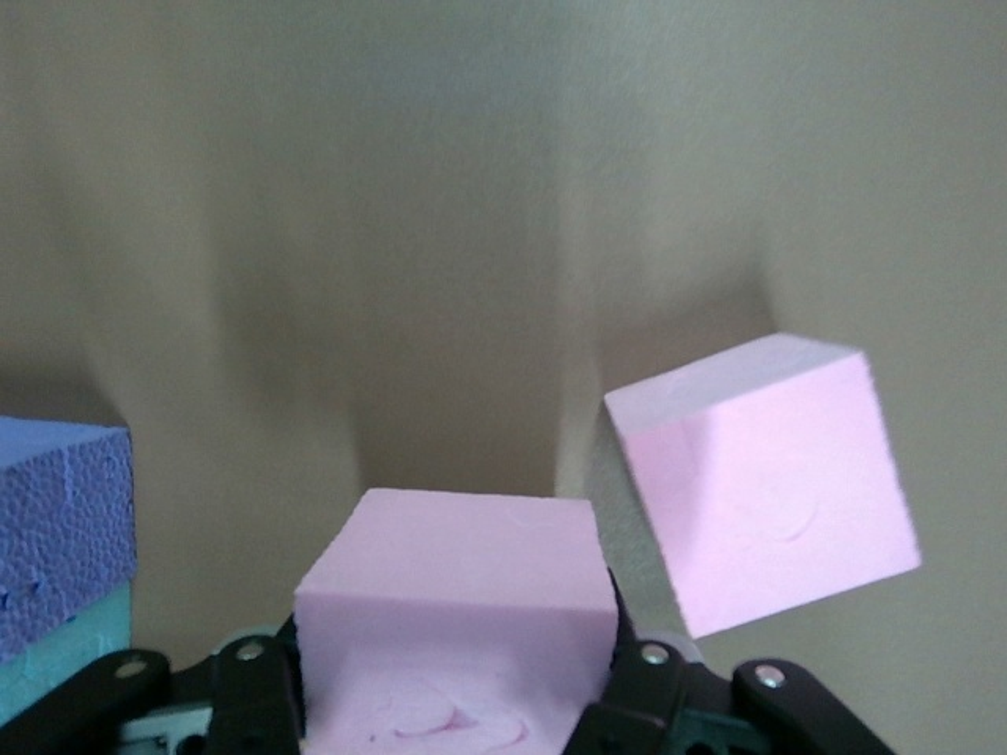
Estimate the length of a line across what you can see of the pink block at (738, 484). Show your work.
True size ~ 6.3 cm
Edges: (648, 514), (885, 438)
Size in the image = sqrt((885 - 648)**2 + (514 - 438)**2) = 249 px
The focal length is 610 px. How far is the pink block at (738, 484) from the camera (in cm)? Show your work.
Distance = focal length * true size / size in the image = 610 * 6.3 / 249 = 15.4 cm
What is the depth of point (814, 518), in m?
0.158
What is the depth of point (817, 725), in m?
0.093
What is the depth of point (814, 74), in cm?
19.5
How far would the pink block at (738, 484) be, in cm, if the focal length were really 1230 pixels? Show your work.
Distance = focal length * true size / size in the image = 1230 * 6.3 / 249 = 31.1 cm
